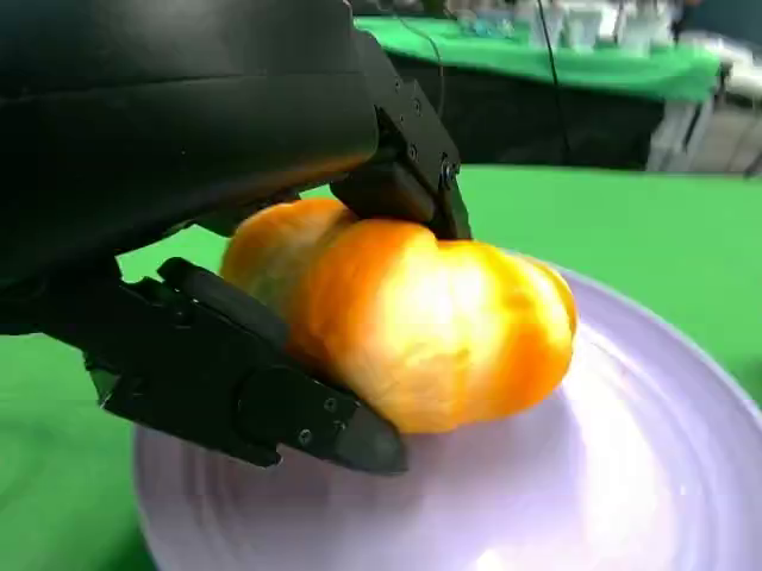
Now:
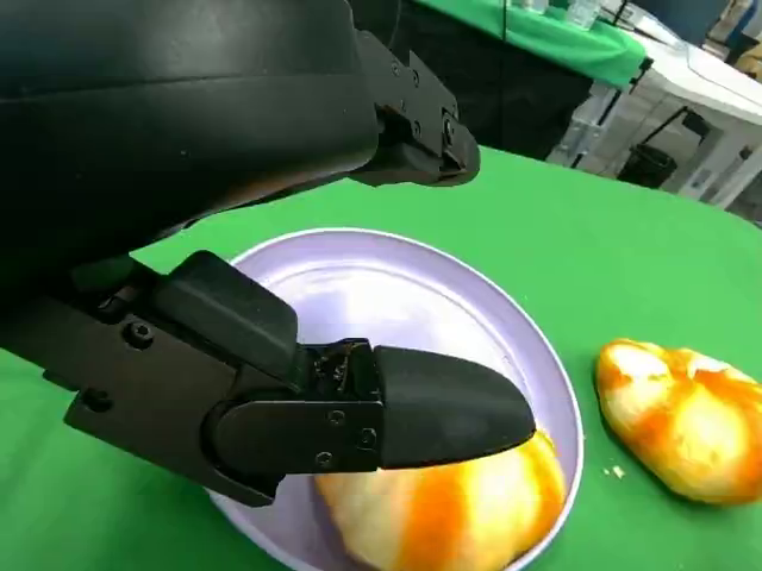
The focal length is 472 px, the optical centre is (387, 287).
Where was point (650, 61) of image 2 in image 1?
[728, 66]
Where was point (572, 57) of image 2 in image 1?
[634, 82]
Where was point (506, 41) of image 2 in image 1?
[558, 82]
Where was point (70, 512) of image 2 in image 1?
out of view
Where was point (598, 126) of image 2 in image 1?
[684, 148]
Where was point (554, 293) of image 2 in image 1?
[681, 293]
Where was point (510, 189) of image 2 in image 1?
[593, 201]
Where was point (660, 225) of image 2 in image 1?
out of view
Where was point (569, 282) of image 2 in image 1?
[699, 280]
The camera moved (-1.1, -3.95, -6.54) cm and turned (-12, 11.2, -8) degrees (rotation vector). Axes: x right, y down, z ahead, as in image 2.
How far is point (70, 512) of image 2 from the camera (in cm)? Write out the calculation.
Same point in image 1: out of view, so can't triangulate
Depth by eye ≈ 17.1 cm
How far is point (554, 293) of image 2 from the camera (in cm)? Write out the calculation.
Same point in image 1: (681, 293)
Lens distortion: small
Corrected for the turn = (681, 293) rotated by (12, -11.2, 8) degrees = (571, 229)
Shift in y = 229 - 293 = -64 px
Pixels from centre = 229 - 287 = -58 px
Depth = (focal length * move down - pixels from centre * move ahead) / shift = (472 * (-3.95) - (-58) * (-6.54)) / (-64) = (-1864.4 - 379.32) / (-64) = -2243.72 / (-64) = 35.1 cm
